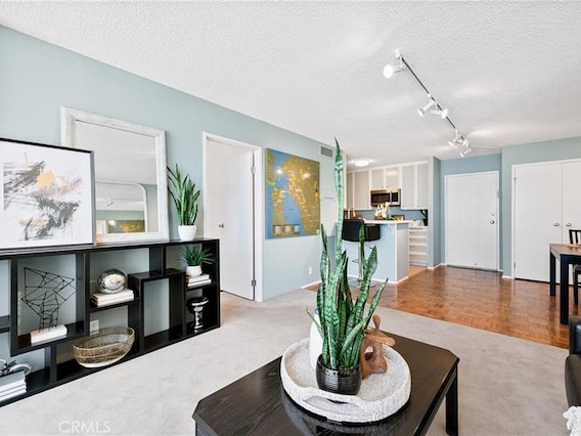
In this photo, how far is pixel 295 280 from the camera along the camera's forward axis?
3.95 m

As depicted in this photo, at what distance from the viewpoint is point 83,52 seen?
2055mm

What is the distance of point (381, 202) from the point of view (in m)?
6.28

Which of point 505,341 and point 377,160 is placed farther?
point 377,160

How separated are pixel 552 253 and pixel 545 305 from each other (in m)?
0.67

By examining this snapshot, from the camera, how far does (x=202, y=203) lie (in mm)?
2837

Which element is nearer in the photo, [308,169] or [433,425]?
[433,425]

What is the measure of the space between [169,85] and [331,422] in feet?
9.28

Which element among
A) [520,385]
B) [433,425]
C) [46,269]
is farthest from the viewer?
[46,269]

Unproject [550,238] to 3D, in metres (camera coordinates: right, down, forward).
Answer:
(4.20, 0.34, 4.11)

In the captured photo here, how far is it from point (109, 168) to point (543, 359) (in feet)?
12.0

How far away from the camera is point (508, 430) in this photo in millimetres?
1299

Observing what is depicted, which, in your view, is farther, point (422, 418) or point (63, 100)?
point (63, 100)

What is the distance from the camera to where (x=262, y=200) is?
11.4ft

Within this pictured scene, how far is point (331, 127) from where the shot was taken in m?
3.66

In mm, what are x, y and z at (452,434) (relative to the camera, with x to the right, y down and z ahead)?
(795, 1056, 1268)

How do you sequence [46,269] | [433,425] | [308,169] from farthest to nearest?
[308,169] → [46,269] → [433,425]

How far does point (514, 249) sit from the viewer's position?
14.6 ft

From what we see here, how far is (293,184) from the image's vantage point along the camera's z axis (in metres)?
3.84

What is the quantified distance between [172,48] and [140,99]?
2.08 ft

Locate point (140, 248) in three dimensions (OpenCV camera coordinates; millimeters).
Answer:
(-1185, 239, 2170)

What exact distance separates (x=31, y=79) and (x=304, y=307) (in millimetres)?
3078

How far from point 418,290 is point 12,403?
164 inches
